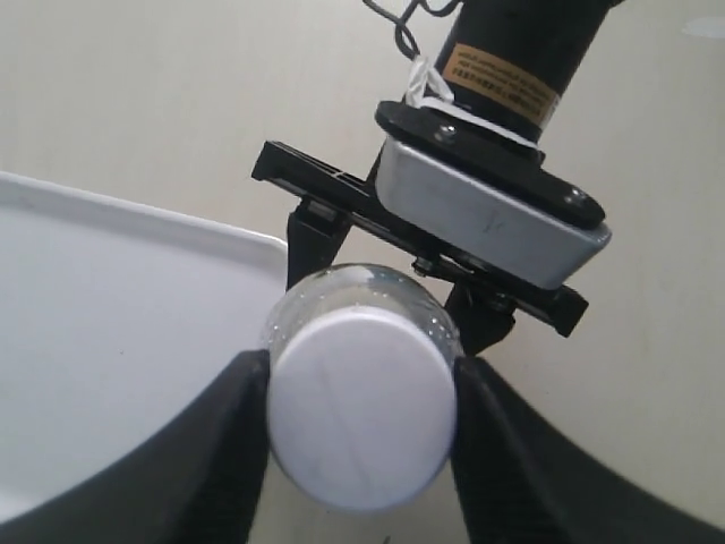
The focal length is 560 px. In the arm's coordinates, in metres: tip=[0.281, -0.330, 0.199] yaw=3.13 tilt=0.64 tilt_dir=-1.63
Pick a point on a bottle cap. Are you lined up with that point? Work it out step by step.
Bottle cap: pixel (360, 407)
Spot straight below the gripper: (348, 402)
Gap right in the image ≈ -0.002 m
Gap up in the image ≈ -0.003 m
Image right, in the arm's axes = (cos(yaw), sin(yaw)) = (cos(3.13), sin(3.13)) = (-1.000, 0.012)
Image up, in the arm's axes = (-sin(yaw), cos(yaw)) = (-0.012, -1.000)
Move = gap right * image right + gap up * image up = -0.002 * (-1.000, 0.012) + (-0.003) * (-0.012, -1.000) = (0.002, 0.003) m
Goal = tip + move = (0.281, -0.330) + (0.002, 0.003) = (0.283, -0.327) m
Length of the move = sqrt(0.002^2 + 0.003^2) = 0.004 m
Lined up (within 0.02 m)? 0.004 < 0.02, so yes
